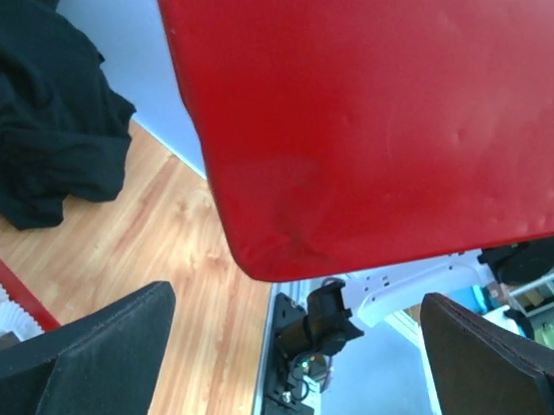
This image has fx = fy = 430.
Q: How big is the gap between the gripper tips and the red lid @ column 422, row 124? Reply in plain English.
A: The gap from the gripper tips to the red lid @ column 422, row 124 is around 7.6 cm.
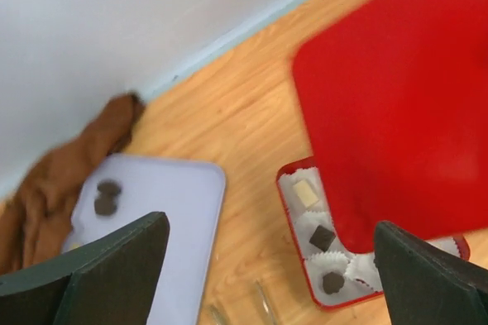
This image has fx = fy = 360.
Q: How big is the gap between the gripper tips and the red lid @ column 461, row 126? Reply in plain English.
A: The gap from the gripper tips to the red lid @ column 461, row 126 is around 14.2 cm.
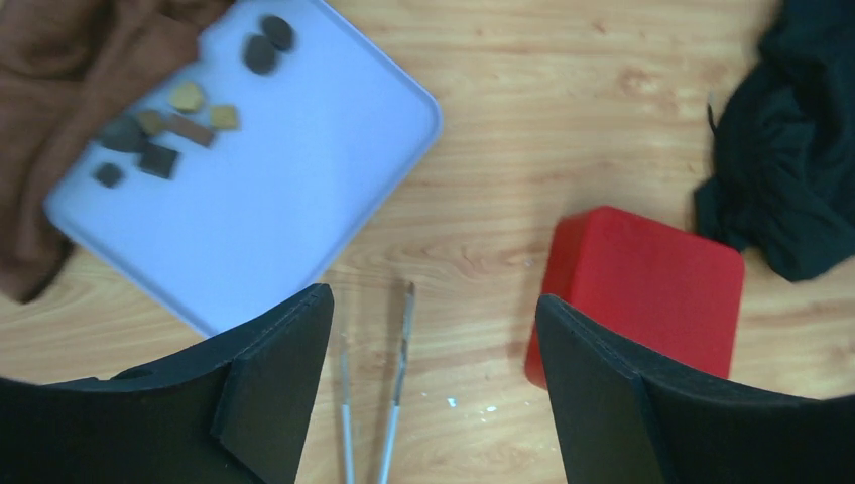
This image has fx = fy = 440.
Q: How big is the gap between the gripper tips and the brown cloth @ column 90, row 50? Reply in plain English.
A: The gap from the gripper tips to the brown cloth @ column 90, row 50 is around 40.8 cm.
